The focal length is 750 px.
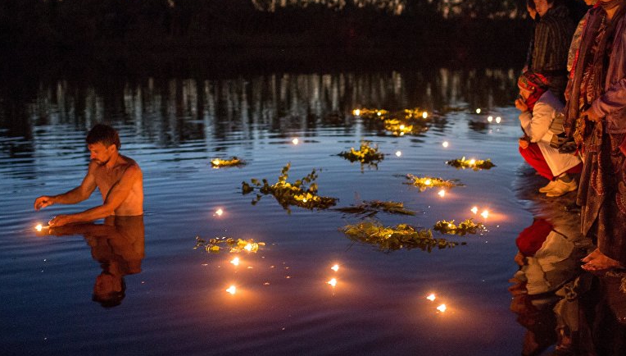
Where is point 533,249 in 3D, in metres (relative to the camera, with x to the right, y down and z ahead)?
(1.85, 0.60, 6.32)

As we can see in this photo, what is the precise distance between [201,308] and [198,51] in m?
69.4

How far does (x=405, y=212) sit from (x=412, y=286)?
233 cm

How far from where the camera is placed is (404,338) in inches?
176

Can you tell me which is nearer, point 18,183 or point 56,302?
point 56,302

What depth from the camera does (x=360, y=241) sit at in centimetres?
668

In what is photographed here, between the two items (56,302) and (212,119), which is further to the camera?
(212,119)

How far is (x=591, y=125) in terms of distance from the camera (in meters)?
5.91

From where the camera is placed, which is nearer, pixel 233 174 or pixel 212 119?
pixel 233 174

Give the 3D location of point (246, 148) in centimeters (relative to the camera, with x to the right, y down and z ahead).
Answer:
(-112, -49, 1265)

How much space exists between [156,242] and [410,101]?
1622 cm

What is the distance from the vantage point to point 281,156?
1181 centimetres

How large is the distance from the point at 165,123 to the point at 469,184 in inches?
351

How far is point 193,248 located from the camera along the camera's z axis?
647 centimetres

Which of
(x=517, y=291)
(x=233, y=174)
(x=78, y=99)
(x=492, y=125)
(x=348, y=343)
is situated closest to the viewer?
(x=348, y=343)

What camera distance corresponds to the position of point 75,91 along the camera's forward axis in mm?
26224

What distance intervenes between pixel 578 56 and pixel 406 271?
7.32ft

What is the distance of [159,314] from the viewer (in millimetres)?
4879

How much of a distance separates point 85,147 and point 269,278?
7.89 m

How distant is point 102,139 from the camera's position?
7138 mm

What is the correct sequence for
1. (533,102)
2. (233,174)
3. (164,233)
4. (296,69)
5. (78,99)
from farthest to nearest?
1. (296,69)
2. (78,99)
3. (233,174)
4. (533,102)
5. (164,233)

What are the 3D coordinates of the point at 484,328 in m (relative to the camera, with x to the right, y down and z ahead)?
(1.05, 0.92, 4.58)

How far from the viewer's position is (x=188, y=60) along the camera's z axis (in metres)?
54.2
